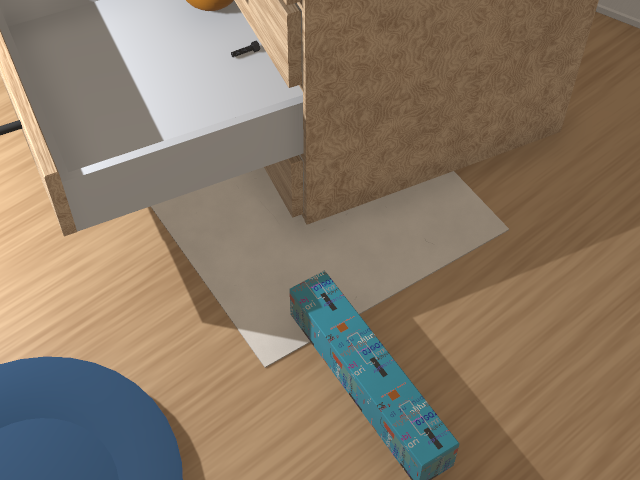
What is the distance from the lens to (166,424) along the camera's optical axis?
86.4 cm

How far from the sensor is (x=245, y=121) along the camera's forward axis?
2.854 ft

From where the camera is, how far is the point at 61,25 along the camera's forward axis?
1.033 m

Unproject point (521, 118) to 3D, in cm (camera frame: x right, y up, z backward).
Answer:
(20.4, 12.3, -103.1)

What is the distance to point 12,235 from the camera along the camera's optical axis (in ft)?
3.284

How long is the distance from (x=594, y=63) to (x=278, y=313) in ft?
1.582

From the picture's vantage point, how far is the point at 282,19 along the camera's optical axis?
31.85 inches

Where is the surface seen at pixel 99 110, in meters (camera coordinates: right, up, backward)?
(-0.209, 0.122, -0.964)

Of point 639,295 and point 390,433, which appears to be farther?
point 639,295

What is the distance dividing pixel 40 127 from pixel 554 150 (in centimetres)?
52.5

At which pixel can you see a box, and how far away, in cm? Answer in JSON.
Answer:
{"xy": [373, 379], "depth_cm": 85.6}

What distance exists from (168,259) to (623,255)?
0.442m

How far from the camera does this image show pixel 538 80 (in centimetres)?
99.4

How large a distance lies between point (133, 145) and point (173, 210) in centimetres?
10.2

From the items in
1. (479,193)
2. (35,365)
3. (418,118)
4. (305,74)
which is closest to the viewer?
(305,74)

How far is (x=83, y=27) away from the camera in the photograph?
1.032 metres

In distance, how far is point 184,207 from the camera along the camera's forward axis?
40.17 inches

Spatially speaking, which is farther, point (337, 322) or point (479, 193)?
point (479, 193)
